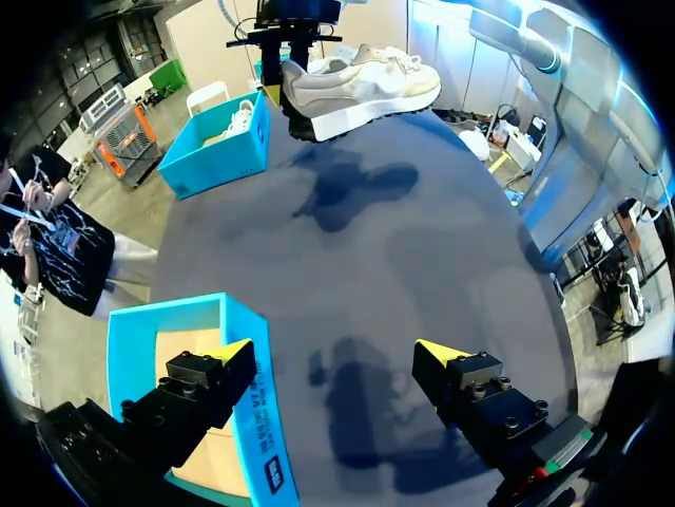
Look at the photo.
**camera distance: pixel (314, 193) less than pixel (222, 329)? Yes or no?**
No.

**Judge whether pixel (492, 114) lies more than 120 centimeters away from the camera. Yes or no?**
Yes.

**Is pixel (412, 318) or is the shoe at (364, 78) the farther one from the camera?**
Pixel (412, 318).

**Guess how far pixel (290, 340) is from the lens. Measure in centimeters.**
35.4 centimeters.

